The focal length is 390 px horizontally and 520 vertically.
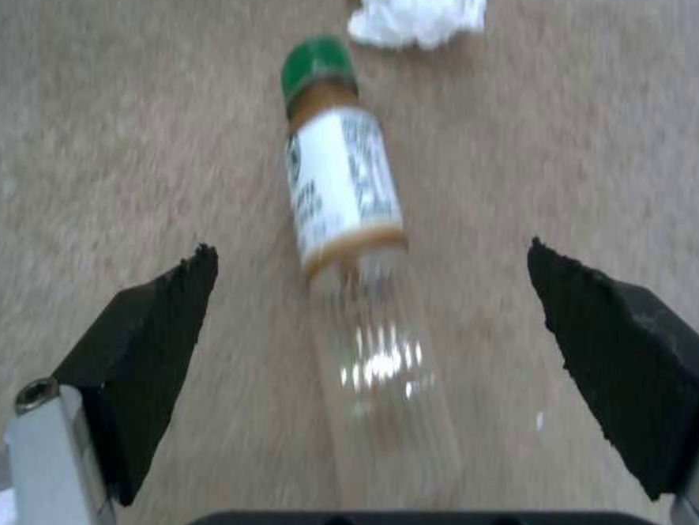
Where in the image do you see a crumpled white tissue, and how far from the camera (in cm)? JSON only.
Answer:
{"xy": [415, 3], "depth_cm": 22.9}

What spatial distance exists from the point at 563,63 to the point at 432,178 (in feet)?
0.364

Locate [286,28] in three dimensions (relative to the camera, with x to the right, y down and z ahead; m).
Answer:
(-0.040, -0.112, 0.244)

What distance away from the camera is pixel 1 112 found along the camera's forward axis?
22.0 centimetres

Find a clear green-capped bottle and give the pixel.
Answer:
(347,197)

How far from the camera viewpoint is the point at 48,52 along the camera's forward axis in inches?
9.10

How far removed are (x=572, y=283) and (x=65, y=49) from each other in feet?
0.936

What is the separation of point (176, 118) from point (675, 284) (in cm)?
29.8

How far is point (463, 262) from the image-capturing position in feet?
0.709

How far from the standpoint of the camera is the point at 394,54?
0.797 ft

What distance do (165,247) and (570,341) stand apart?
0.192 m

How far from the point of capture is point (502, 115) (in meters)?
0.239

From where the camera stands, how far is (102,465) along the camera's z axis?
73mm

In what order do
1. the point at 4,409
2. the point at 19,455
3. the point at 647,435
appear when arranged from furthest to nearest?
the point at 4,409, the point at 647,435, the point at 19,455

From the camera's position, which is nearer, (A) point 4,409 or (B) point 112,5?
(A) point 4,409

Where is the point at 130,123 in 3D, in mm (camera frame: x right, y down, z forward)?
(-128, -61, 224)

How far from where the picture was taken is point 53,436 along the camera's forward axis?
0.205 feet

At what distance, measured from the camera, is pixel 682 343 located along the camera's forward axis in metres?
0.079

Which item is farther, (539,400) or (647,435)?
(539,400)
